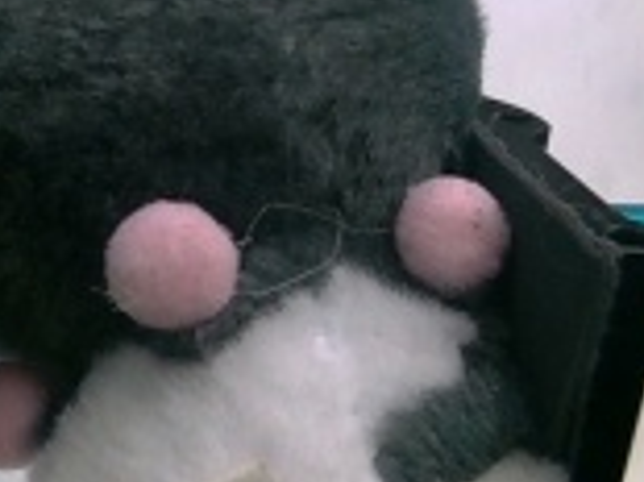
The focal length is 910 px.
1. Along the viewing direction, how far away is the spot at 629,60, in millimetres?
384 millimetres
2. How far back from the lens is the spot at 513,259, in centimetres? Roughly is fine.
9 centimetres
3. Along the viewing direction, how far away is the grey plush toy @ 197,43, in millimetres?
81 millimetres
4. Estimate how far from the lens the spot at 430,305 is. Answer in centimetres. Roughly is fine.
9 centimetres
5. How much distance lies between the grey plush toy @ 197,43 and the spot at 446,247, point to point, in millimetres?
30 millimetres
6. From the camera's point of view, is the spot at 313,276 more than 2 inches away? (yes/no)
yes
